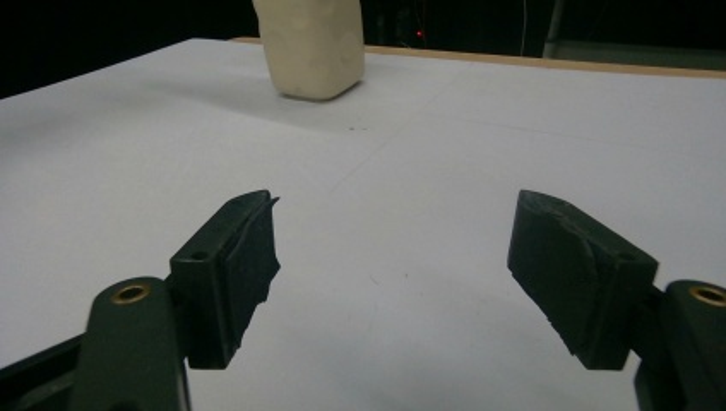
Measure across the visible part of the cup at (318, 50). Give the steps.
Actual size ≈ 9.7 cm
Endpoints: (264, 50), (363, 50)
Size in the image = 363 - 264 = 99 px
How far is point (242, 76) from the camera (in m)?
0.458
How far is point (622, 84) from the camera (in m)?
0.337
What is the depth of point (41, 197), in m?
0.269
